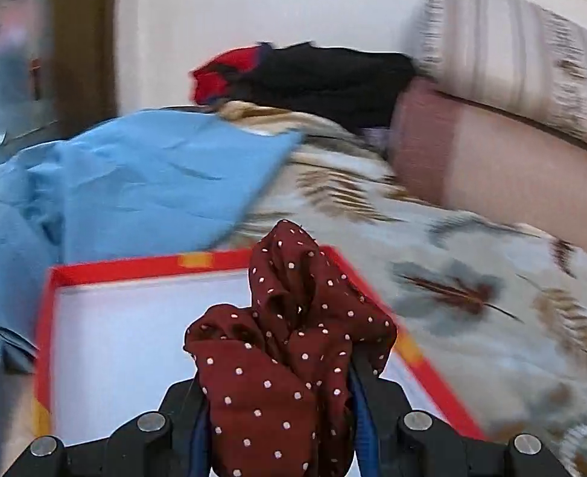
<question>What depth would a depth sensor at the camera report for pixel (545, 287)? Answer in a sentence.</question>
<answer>The depth is 40.2 cm.</answer>
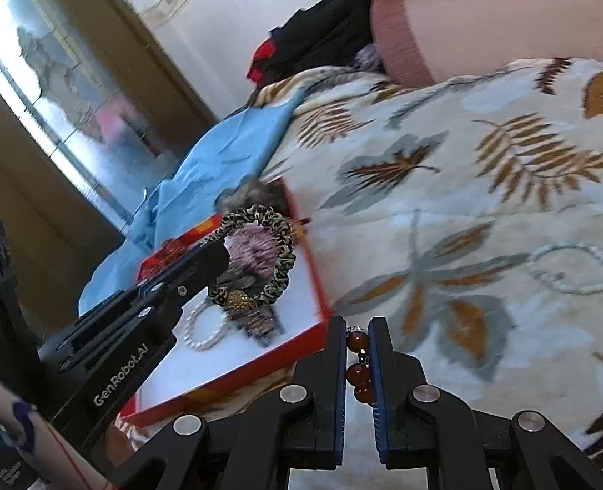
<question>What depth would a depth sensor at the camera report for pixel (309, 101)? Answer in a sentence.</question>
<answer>The depth is 65.5 cm.</answer>
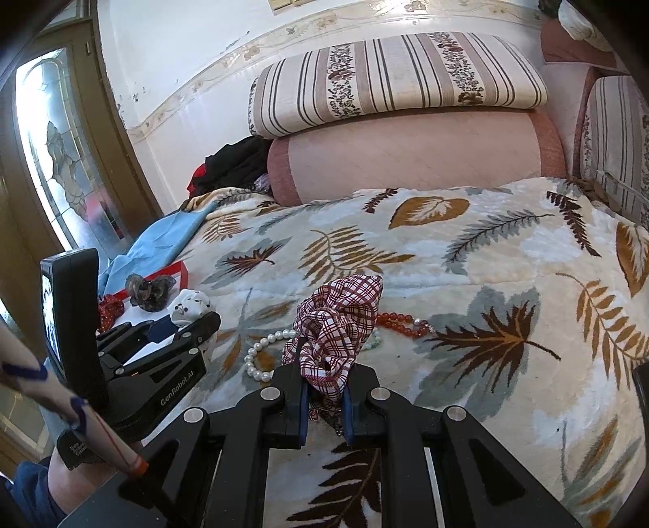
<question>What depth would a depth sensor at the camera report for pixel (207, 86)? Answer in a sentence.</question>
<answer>The depth is 72.5 cm.</answer>
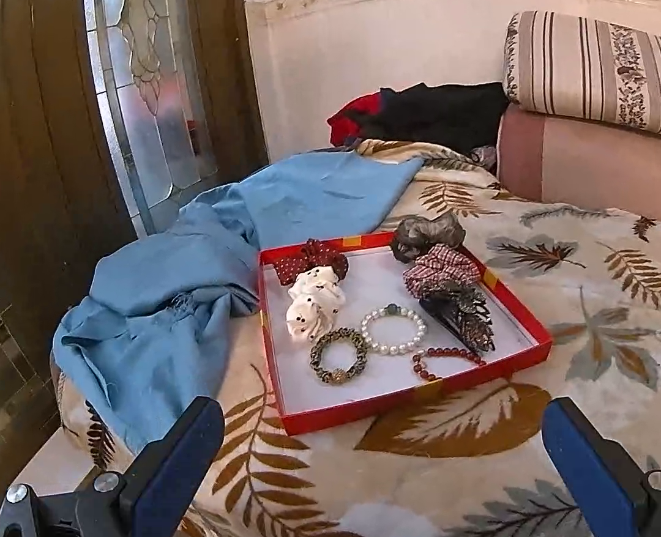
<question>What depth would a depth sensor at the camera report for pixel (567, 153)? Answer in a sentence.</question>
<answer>The depth is 63.5 cm.</answer>
